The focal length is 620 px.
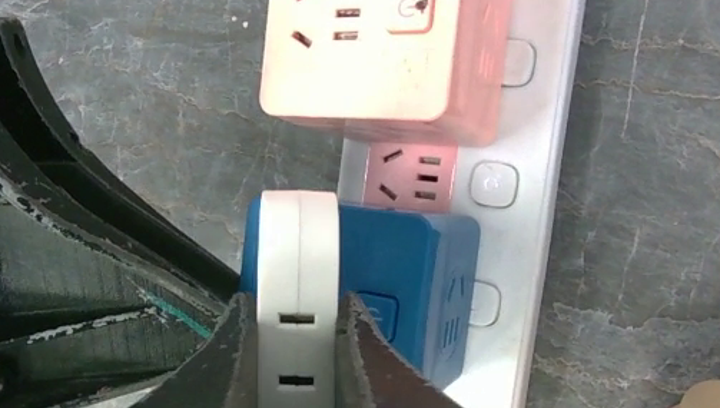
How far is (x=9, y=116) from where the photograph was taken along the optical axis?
168 millimetres

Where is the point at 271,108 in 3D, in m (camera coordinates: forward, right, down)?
(0.185, -0.027, -0.029)

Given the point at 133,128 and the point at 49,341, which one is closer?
the point at 49,341

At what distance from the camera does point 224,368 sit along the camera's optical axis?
94 millimetres

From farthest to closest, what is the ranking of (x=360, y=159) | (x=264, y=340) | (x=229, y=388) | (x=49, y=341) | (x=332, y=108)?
(x=360, y=159), (x=332, y=108), (x=49, y=341), (x=264, y=340), (x=229, y=388)

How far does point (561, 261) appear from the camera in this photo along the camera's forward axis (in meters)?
0.239

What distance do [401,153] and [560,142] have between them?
0.054m

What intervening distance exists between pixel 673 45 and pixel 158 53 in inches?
9.01

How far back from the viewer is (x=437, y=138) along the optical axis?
203mm

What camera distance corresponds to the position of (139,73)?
0.316m

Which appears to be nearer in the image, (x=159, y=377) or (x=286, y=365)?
(x=286, y=365)

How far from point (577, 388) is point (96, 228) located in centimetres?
18.2

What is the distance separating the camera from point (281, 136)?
28.4cm

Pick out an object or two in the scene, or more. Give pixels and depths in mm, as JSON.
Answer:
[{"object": "white plug", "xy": [297, 248], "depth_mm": 124}, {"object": "pink cube", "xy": [375, 12], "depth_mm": 174}, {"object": "blue cube", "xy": [411, 284], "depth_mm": 167}]

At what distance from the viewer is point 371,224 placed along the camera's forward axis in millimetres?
172

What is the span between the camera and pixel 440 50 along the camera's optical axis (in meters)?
0.167

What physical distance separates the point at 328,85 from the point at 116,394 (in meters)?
0.104

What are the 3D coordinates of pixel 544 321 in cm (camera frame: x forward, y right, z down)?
(24.0, 7.0, 4.5)
